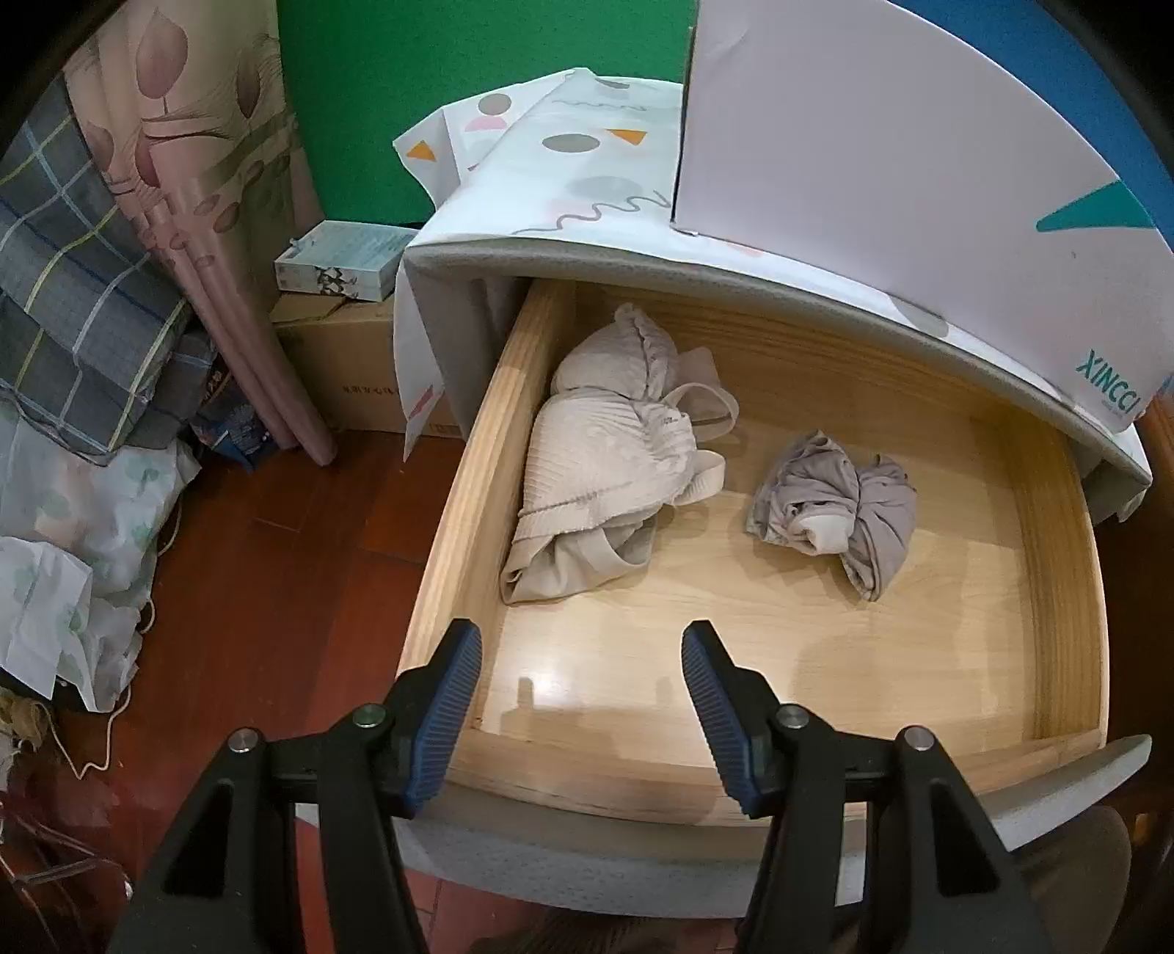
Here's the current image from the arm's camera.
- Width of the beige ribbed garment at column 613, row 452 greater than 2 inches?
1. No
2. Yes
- 2
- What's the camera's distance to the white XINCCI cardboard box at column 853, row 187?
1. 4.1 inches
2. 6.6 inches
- 1
